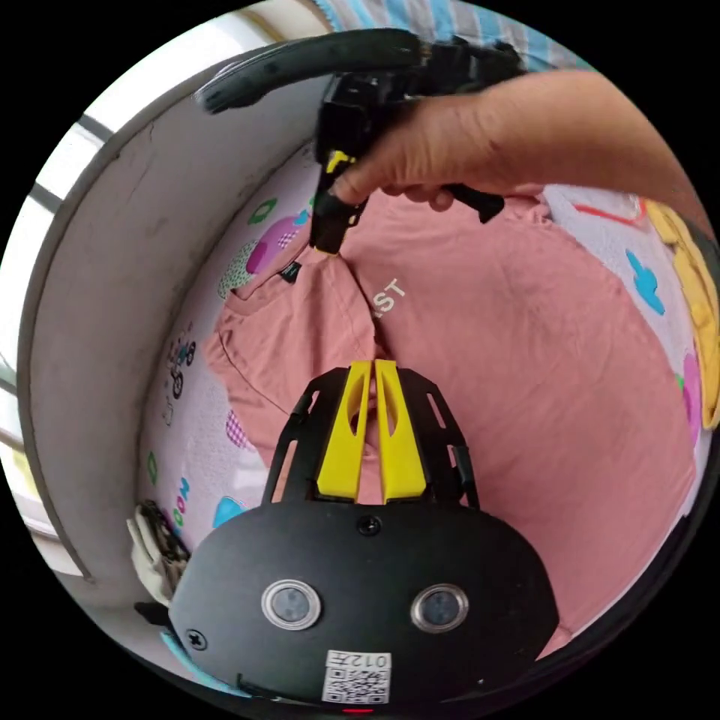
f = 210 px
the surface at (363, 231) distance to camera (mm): 255
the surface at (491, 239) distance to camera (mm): 190
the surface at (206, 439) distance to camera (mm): 279
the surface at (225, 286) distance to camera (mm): 360
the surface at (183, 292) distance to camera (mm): 436
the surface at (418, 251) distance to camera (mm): 219
